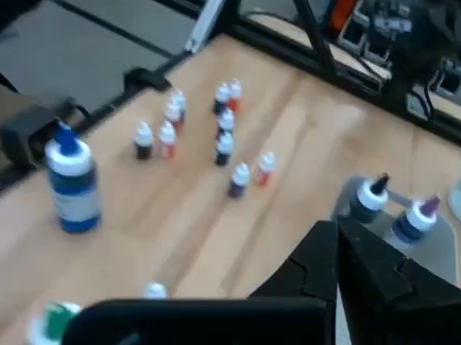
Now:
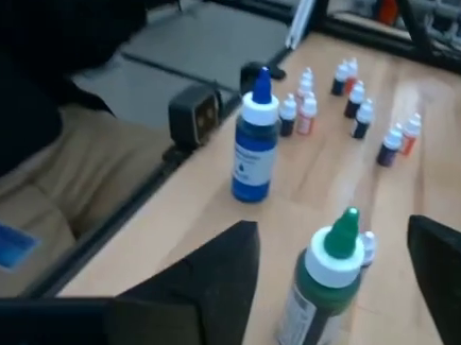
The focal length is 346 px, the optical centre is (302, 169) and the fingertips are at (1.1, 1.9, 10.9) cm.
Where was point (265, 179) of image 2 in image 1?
[88, 215]
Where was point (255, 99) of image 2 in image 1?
[63, 152]
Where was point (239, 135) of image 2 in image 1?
[51, 180]
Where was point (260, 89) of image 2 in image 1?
[67, 144]
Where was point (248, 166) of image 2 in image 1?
[63, 206]
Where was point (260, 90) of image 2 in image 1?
[67, 144]
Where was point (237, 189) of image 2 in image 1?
[61, 221]
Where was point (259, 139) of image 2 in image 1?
[71, 186]
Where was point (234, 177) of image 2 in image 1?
[55, 211]
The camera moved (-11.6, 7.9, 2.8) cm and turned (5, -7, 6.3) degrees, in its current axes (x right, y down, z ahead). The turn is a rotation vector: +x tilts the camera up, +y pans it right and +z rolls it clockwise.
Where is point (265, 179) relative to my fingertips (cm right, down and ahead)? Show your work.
Same point in image 1: (88, 215)
Lens distortion: small
With the camera's turn undone = (88, 215) rotated by (-5, 7, -6.3) degrees = (147, 262)
Parallax in x = 147 − 265 = -118 px
Pixels from centre = 147 − 302 = -155 px
Depth = (focal length × move right − pixels from centre × move ahead) ÷ parallax = (346 × (-11.6) − (-155) × 2.8) ÷ (-118) = (-4013.6 − (-434)) ÷ (-118) = -3579.6 ÷ (-118) = 30.3 cm
Right of the camera = (x − centre x) × depth ÷ focal length = (265 − 302) × 30.3 ÷ 346 = -3.2 cm
Down from the camera = (y − centre y) × depth ÷ focal length = (179 − 169) × 30.3 ÷ 346 = 0.9 cm
From the fingertips = (right, down, depth) − fingertips = (-3.2, 0.9, 30.3) − (1.1, 1.9, 10.9) = (-4.3, -1.0, 19.4) cm
Between the fingers? no
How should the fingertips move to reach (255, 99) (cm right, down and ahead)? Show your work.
Same point in image 1: (63, 152)
Lens distortion: small
With the camera's turn undone = (63, 152) rotated by (-5, 7, -6.3) degrees = (121, 205)
Parallax in x = 121 − 255 = -134 px
Pixels from centre = 121 − 302 = -181 px
Depth = (focal length × move right − pixels from centre × move ahead) ÷ parallax = (346 × (-11.6) − (-181) × 2.8) ÷ (-134) = (-4013.6 − (-506.8)) ÷ (-134) = -3506.8 ÷ (-134) = 26.2 cm
Right of the camera = (x − centre x) × depth ÷ focal length = (255 − 302) × 26.2 ÷ 346 = -3.6 cm
Down from the camera = (y − centre y) × depth ÷ focal length = (99 − 169) × 26.2 ÷ 346 = -5.3 cm
From the fingertips = (right, down, depth) − fingertips = (-3.6, -5.3, 26.2) − (1.1, 1.9, 10.9) = (-4.7, -7.2, 15.3) cm
Between the fingers? no
